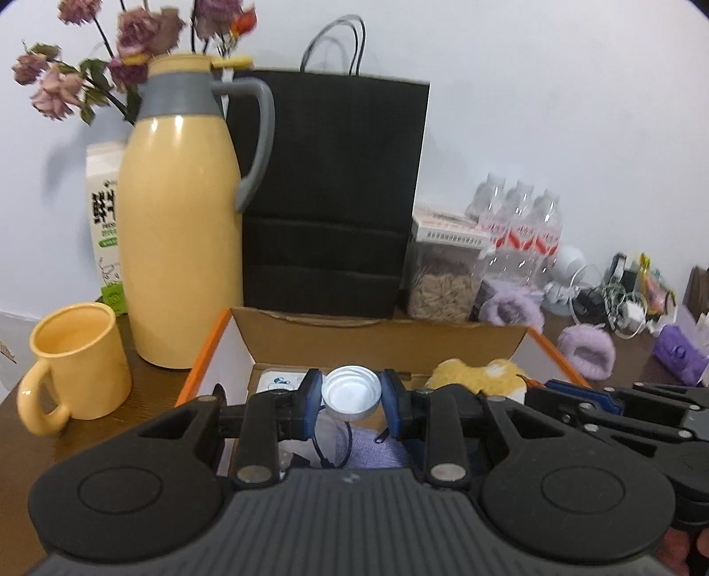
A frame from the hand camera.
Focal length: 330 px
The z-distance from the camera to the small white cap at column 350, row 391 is 5 inches.
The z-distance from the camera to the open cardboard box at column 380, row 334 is 13 inches.
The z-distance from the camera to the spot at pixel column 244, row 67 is 9 inches.
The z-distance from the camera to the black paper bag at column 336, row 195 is 16 inches.
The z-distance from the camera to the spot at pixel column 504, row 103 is 18 inches.
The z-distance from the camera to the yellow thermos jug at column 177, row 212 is 10 inches.
